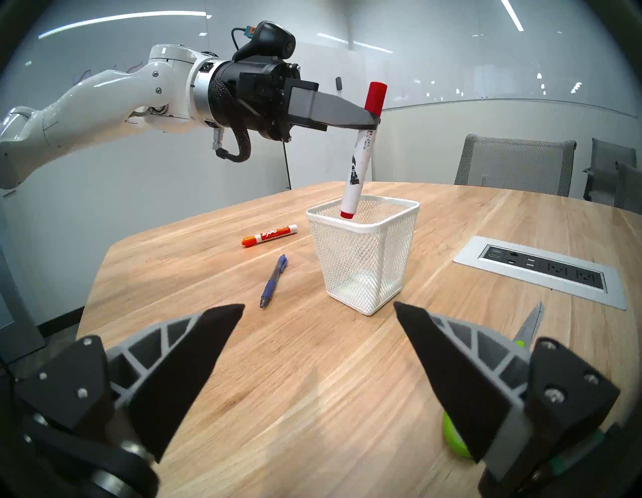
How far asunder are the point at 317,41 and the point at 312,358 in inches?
119.30

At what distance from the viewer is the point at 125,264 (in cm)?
47.3

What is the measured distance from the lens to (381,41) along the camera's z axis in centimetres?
233.9

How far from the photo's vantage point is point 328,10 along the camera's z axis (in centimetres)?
226.9

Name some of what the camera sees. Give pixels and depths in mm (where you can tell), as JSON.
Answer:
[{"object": "white marker", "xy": [362, 160], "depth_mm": 237}, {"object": "blue pen", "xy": [274, 279], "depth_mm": 342}, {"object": "white mesh pen holder", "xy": [363, 254]}, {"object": "orange-capped marker", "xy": [269, 235], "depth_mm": 501}]

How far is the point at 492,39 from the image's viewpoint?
1634 millimetres

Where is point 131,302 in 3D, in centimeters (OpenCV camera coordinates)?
(-28.2, 9.1, 33.3)

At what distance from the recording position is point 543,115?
1.61m

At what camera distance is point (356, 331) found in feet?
0.80

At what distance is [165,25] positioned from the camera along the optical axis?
1.39 meters

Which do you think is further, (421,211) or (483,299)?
(421,211)

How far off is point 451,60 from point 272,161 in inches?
75.99

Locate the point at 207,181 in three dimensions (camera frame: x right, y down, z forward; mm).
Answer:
(-906, -504, 1946)

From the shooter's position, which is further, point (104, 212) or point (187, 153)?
point (187, 153)

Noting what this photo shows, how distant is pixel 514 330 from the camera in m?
0.21

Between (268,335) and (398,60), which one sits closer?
(268,335)

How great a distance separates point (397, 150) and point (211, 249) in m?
2.69

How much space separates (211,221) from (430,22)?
275.5 centimetres
